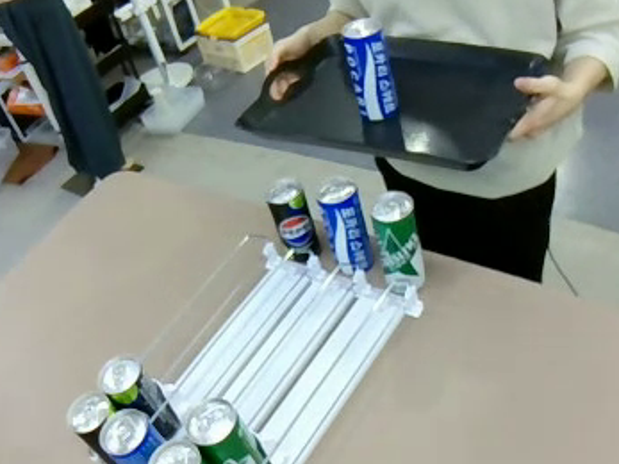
Query: I need to know which of pixel (x=218, y=113) and pixel (x=70, y=273) is farther from the camera.
Result: Pixel (x=218, y=113).
Query: Judge whether pixel (x=31, y=50) lies more than 300 centimeters away from the camera. Write 1 for yes and 0 for no.
Result: 0
Query: What's the camera's distance to pixel (x=616, y=33) (cm)?
Result: ~77.4 centimeters.
Query: closer one? pixel (x=216, y=86) / pixel (x=584, y=430)
Result: Pixel (x=584, y=430).
Query: Depth to pixel (x=509, y=288), please. Measure in cm.
Result: ~78.1 centimeters.
Query: Give me the direct distance from pixel (x=70, y=273) to pixel (x=509, y=288). Measure in cm.
Result: ~70.3 centimeters.
